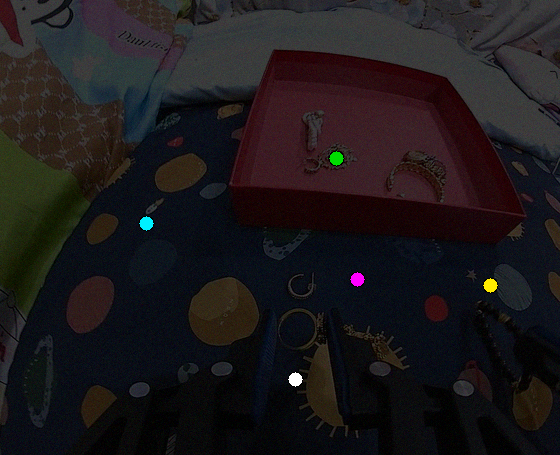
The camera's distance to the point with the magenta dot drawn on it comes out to 0.183 meters.
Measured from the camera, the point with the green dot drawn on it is 0.256 meters away.
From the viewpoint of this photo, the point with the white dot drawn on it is 0.141 meters away.
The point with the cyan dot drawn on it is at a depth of 0.221 meters.
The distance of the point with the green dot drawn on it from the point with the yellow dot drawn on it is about 0.181 meters.
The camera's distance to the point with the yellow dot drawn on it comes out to 0.174 meters.
